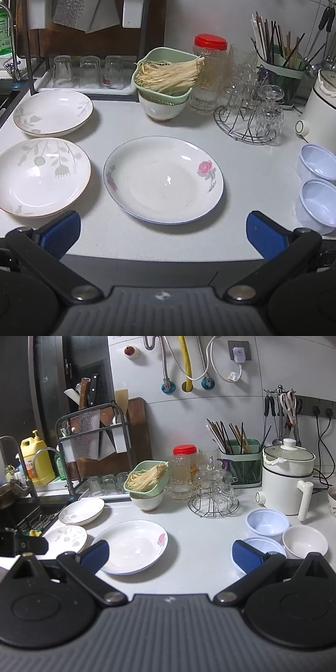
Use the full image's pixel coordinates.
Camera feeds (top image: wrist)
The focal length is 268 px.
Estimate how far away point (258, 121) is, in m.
0.584
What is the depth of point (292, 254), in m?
0.078
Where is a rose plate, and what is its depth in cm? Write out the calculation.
Pixel: (163, 179)
Opposite edges: (103, 180), (223, 180)
Size in the image = 223 - 103 = 120 px
Physical size ≈ 20.3 cm
Distance from the camera = focal length * physical size / size in the image = 268 * 20.3 / 120 = 45.3 cm
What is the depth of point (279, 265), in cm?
7.3
